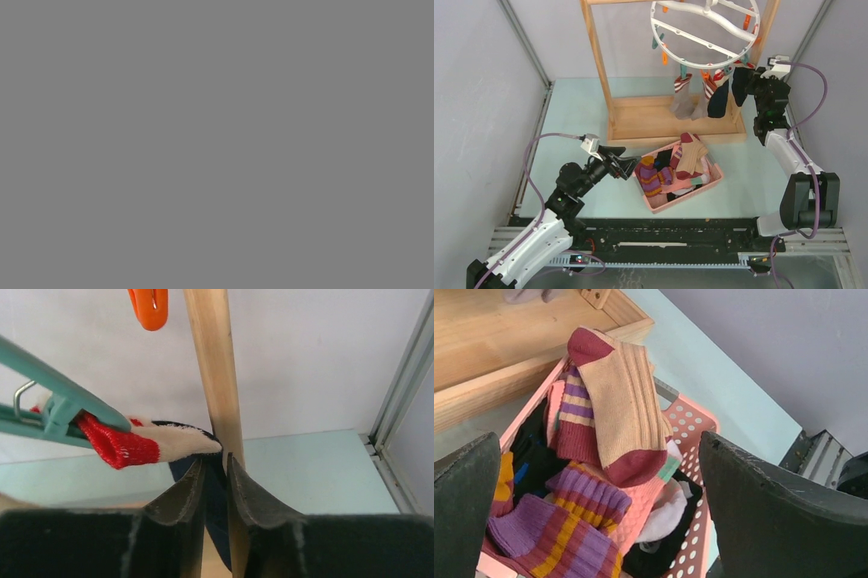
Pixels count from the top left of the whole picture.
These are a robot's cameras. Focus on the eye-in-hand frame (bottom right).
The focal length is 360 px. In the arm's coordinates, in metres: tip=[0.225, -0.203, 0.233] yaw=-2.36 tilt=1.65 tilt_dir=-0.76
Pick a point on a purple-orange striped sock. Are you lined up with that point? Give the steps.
Purple-orange striped sock: pixel (557, 531)
Going straight down, the gripper lands at: (508, 563)
Offset right in the image ≈ 0.040 m
Offset up in the image ≈ 0.039 m
Image right, in the arm's axes = (cos(yaw), sin(yaw)) = (cos(-2.36), sin(-2.36)) = (-0.710, -0.704)
Image up, in the arm's axes = (-sin(yaw), cos(yaw)) = (0.704, -0.710)
Move = offset right × image right + offset up × image up = 0.040 × (-0.710, -0.704) + 0.039 × (0.704, -0.710) = (-0.001, -0.056) m
Target = tip + move = (0.225, -0.203) + (-0.001, -0.056) = (0.224, -0.259) m
Length of the move = √((-0.001)² + (-0.056)²) = 0.056 m
Lined up (within 0.02 m)? 0.056 ≥ 0.02, so no
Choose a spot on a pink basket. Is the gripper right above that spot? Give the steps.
Pink basket: pixel (689, 426)
Going straight down, the gripper lands at: (508, 563)
Offset right in the image ≈ 0.208 m
Offset up in the image ≈ 0.209 m
Image right, in the arm's axes = (cos(yaw), sin(yaw)) = (cos(-2.36), sin(-2.36)) = (-0.710, -0.704)
Image up, in the arm's axes = (-sin(yaw), cos(yaw)) = (0.704, -0.710)
Move = offset right × image right + offset up × image up = 0.208 × (-0.710, -0.704) + 0.209 × (0.704, -0.710) = (-0.001, -0.295) m
Target = tip + move = (0.225, -0.203) + (-0.001, -0.295) = (0.224, -0.498) m
Length of the move = √((-0.001)² + (-0.295)²) = 0.295 m
Lined up (within 0.02 m)? 0.295 ≥ 0.02, so no
